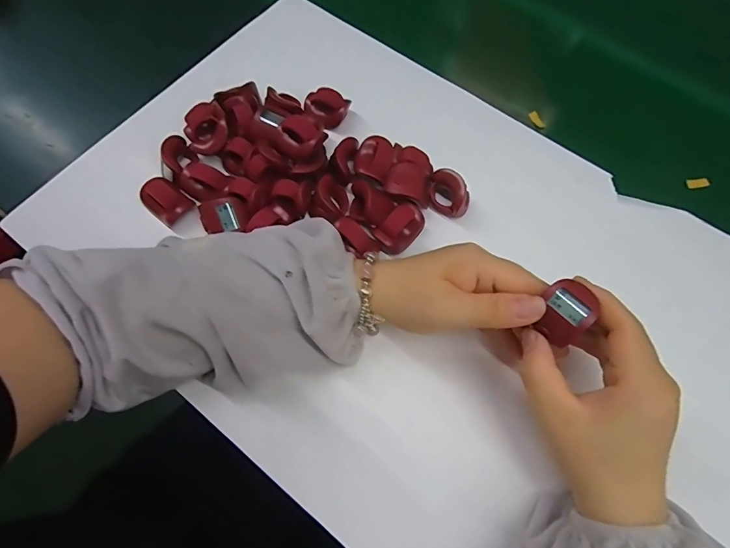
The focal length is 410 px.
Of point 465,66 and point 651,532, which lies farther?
point 465,66

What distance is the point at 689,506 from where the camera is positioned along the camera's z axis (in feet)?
1.91

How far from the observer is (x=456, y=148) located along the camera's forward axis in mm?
828

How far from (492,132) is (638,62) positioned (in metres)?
0.68

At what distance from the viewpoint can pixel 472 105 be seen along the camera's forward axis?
31.38 inches

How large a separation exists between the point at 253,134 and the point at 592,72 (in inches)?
49.51

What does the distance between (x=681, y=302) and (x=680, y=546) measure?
0.64 metres

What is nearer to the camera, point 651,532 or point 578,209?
point 651,532

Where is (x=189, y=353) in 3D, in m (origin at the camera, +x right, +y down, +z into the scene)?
(-0.111, 0.050, 0.256)

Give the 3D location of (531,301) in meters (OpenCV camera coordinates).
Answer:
(0.098, 0.016, 0.238)

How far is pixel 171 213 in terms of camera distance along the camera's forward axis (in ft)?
1.07

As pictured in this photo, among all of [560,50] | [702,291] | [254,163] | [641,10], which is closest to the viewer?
[254,163]

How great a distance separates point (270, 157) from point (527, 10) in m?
1.25

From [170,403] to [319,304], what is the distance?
0.31 metres

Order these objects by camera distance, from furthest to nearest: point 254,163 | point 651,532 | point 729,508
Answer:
point 729,508 → point 254,163 → point 651,532

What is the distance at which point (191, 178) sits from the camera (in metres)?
0.33

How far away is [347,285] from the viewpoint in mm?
263

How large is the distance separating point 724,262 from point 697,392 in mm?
215

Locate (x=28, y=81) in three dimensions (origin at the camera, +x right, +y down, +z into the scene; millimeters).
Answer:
(-519, -296, 624)

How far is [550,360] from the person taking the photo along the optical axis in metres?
0.24

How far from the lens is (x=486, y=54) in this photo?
136.0 centimetres

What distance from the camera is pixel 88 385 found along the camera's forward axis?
0.24 metres

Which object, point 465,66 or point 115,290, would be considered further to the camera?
point 465,66
